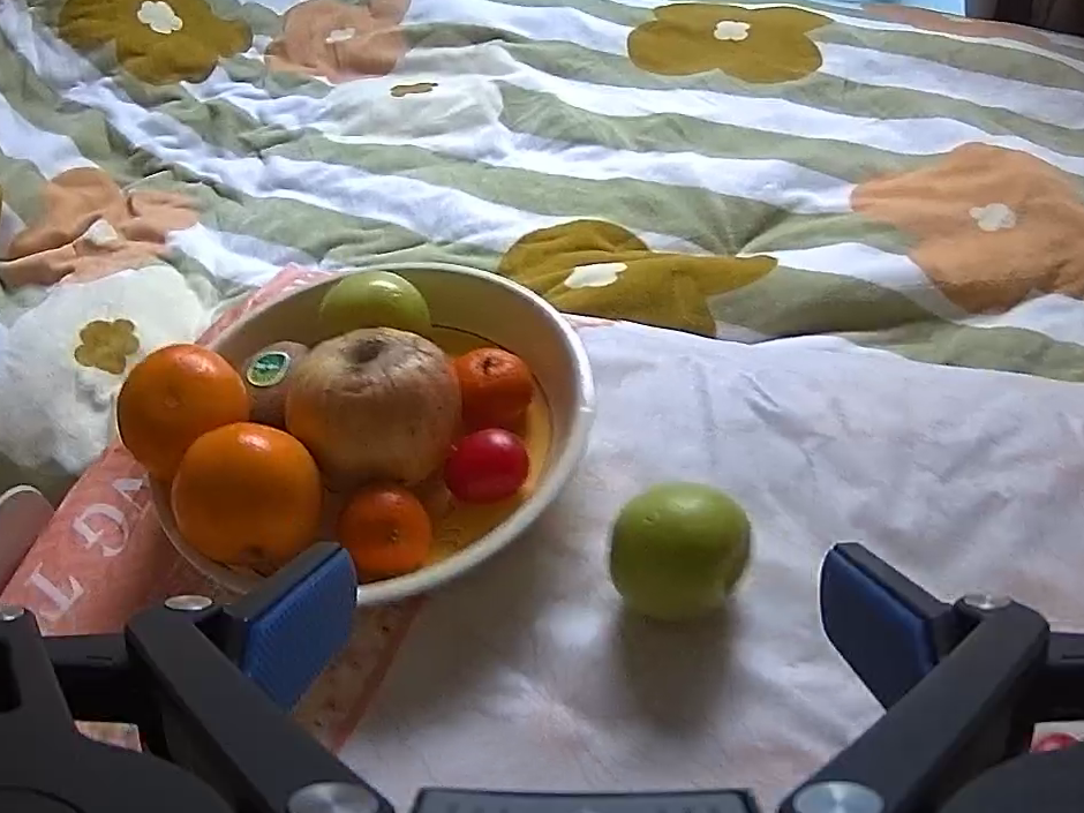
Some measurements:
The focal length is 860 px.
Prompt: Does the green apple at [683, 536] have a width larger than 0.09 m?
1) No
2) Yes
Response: 1

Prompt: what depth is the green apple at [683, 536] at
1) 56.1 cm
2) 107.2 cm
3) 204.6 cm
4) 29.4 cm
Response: 4

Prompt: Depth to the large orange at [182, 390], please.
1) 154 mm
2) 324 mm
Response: 2

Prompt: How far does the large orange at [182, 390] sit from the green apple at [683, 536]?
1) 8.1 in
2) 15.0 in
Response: 1

